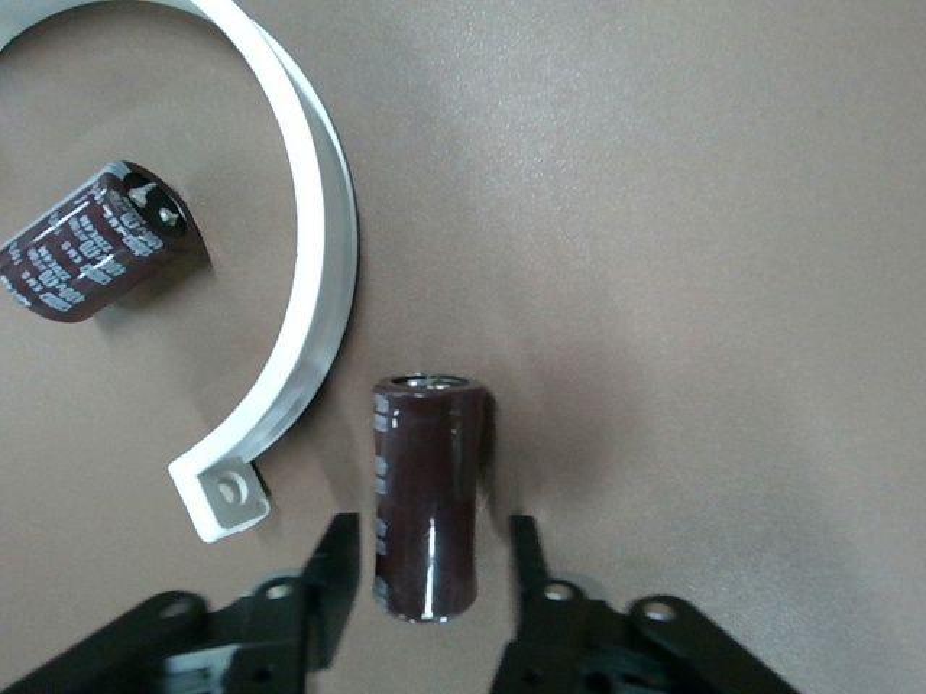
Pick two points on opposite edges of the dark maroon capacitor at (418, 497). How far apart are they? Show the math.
Real size ≈ 2.6 cm
Endpoints: (376, 496), (476, 500)
Size in pixels = √((476 - 376)² + (500 - 496)²) = 100 px
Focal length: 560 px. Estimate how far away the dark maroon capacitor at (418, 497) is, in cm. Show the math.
Distance from the camera = focal length · real size / size in pixels = 560 · 2.6 / 100 = 14.6 cm
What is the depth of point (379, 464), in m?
0.15
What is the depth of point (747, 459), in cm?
15.4
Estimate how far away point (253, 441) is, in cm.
16.4
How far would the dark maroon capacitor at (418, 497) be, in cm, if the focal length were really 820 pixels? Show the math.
Distance from the camera = focal length · real size / size in pixels = 820 · 2.6 / 100 = 21.3 cm
